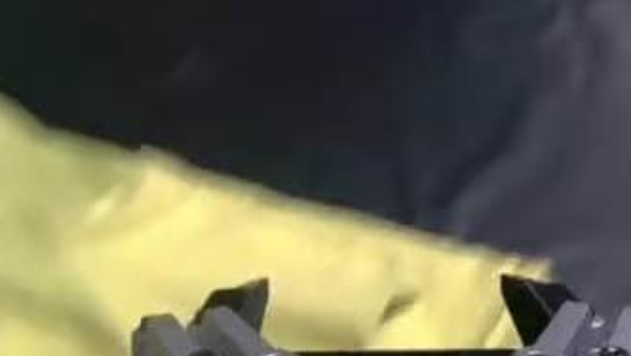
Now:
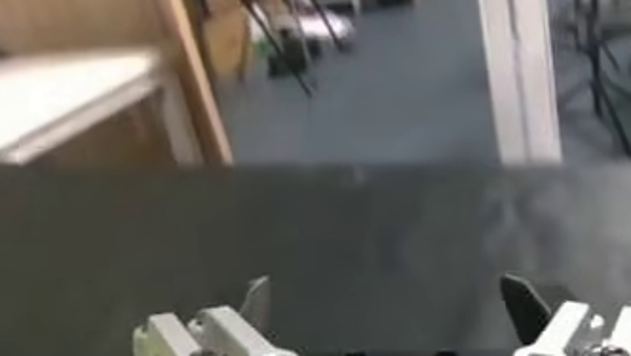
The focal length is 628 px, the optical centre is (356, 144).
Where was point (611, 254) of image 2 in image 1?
out of view
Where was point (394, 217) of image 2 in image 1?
[445, 1]
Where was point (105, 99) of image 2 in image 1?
out of view
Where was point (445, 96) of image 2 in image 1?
out of view
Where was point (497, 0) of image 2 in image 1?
out of view
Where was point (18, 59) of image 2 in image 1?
out of view
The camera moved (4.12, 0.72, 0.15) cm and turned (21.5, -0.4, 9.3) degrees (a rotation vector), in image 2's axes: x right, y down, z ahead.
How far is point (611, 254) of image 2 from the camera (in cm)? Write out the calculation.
In image 1: out of view, so can't triangulate
Depth ~ 41.5 cm
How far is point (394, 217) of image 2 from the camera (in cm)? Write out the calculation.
In image 1: (445, 1)
Lens distortion: small
Corrected for the turn = (445, 1) rotated by (-21.5, 0.4, -9.3) degrees = (443, 226)
Shift in x = 443 - 394 = 49 px
Pixels from centre = 443 - 356 = 87 px
Depth = (focal length * move right - pixels from centre * move ahead) / shift = (628 * 4.12 - 87 * 0.15) / 49 = (2587.36 - 13.05) / 49 = 2574.31 / 49 = 52.5 cm
